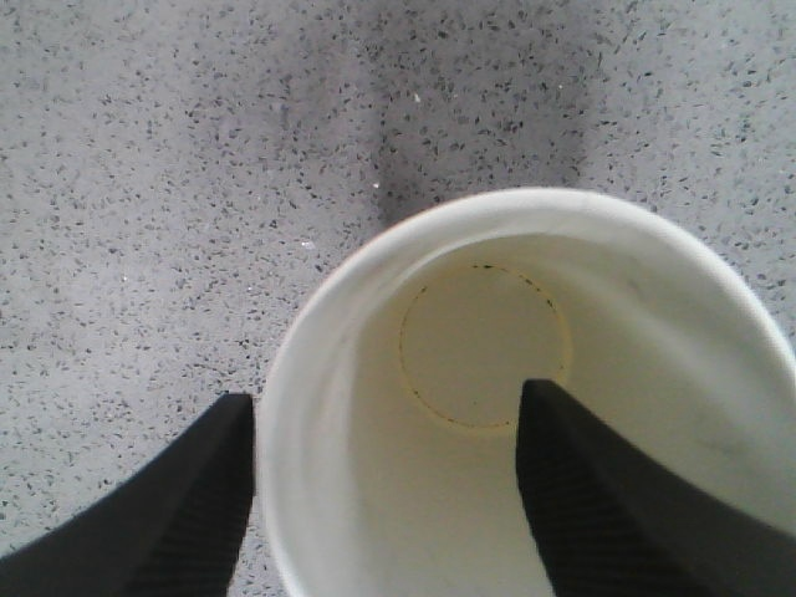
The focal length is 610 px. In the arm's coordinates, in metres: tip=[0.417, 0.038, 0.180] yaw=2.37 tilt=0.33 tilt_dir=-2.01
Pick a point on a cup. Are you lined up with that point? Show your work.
Cup: pixel (388, 411)
Spot straight below the gripper: (410, 334)
Error right in the picture ≈ -0.005 m
Error up in the picture ≈ -0.020 m
Picture right, in the arm's axes = (cos(yaw), sin(yaw)) = (cos(2.37), sin(2.37)) = (-0.717, 0.697)
Picture up, in the arm's axes = (-sin(yaw), cos(yaw)) = (-0.697, -0.717)
Move = error right * picture right + error up * picture up = -0.005 * (-0.717, 0.697) + (-0.020) * (-0.697, -0.717) = (0.018, 0.011) m
Goal = tip + move = (0.417, 0.038) + (0.018, 0.011) = (0.435, 0.049) m
Length of the move = sqrt(0.018^2 + 0.011^2) = 0.021 m
Lined up (within 0.02 m)? 0.021 >= 0.02, so no
